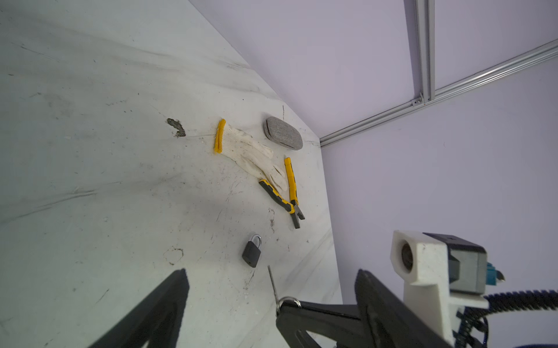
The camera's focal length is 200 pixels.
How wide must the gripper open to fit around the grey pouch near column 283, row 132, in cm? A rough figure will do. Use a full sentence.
A grasp on the grey pouch near column 283, row 132 requires a jaw opening of about 6 centimeters.
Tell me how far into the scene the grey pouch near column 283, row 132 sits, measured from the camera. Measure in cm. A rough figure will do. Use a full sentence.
The depth of the grey pouch near column 283, row 132 is 50 centimeters.
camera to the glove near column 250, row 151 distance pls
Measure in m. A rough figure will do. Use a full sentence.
The distance between the lens and the glove near column 250, row 151 is 0.40 meters.
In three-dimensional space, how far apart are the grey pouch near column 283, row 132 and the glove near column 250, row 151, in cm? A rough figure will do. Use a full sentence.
The direct distance between the grey pouch near column 283, row 132 and the glove near column 250, row 151 works out to 13 centimeters.
